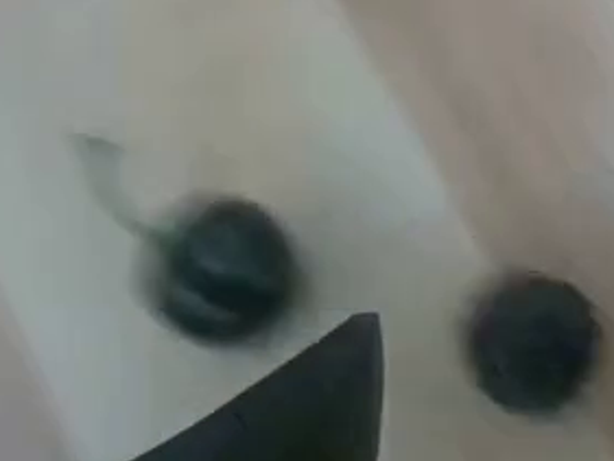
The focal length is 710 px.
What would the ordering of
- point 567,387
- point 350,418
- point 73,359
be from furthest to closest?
point 73,359 → point 567,387 → point 350,418

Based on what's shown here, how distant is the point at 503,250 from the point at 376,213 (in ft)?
0.080

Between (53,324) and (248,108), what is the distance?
2.24 inches

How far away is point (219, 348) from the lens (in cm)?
13.9

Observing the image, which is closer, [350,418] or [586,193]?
[350,418]

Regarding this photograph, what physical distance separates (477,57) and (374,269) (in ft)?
0.142

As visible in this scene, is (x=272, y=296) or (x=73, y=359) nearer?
(x=272, y=296)

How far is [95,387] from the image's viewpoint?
147 millimetres

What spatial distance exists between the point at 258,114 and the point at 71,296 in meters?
0.051

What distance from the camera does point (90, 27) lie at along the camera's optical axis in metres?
0.153

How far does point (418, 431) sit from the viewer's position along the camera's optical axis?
0.125 meters

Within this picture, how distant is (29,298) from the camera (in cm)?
15.3

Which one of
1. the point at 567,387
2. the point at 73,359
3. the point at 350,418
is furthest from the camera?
the point at 73,359

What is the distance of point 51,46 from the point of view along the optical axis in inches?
6.14

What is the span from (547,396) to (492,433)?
12 mm

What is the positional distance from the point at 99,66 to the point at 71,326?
0.169 feet

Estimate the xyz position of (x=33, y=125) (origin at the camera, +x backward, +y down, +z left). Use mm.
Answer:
(-156, -21, 53)

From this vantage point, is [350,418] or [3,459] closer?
[350,418]

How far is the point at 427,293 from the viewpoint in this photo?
12.6 centimetres

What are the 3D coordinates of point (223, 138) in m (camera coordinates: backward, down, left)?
(-0.142, -0.018, 0.015)

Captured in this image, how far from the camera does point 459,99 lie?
127mm

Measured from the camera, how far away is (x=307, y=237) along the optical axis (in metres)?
0.135

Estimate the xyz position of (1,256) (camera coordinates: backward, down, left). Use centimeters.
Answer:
(-15.6, 0.5, 5.9)
